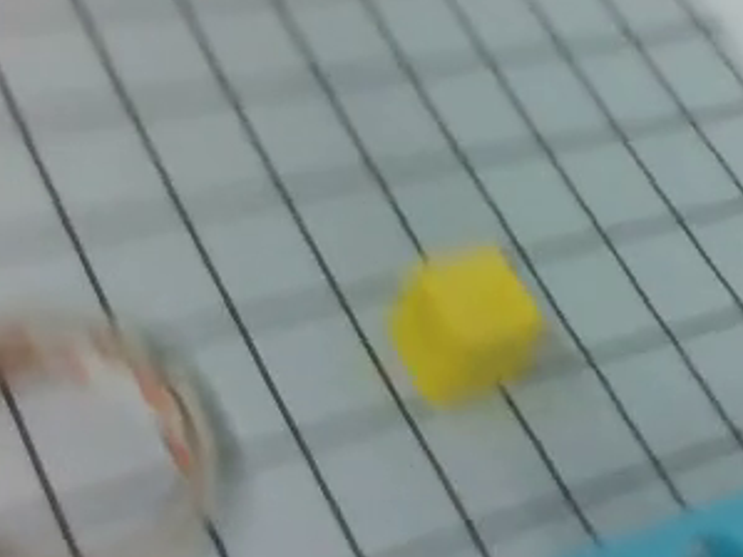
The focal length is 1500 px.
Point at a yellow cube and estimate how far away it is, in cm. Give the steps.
Pixel: (468, 324)
Edges: (400, 354), (526, 290)
Apparent span = sqrt((526 - 400)^2 + (354 - 290)^2) = 141 px
Actual span ≈ 5.2 cm
Distance from the camera = focal length * actual span / apparent span = 1500 * 5.2 / 141 = 55.3 cm
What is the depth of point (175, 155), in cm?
57.7
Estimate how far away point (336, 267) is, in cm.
57.0
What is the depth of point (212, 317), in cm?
52.9
